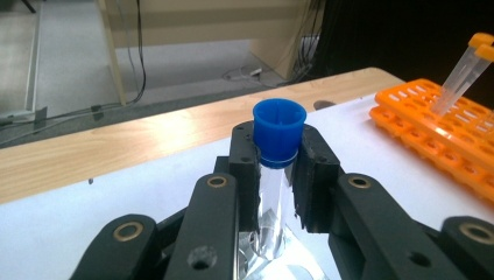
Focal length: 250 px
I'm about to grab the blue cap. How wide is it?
17 mm
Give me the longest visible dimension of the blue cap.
26 mm
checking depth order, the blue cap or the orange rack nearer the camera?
the blue cap
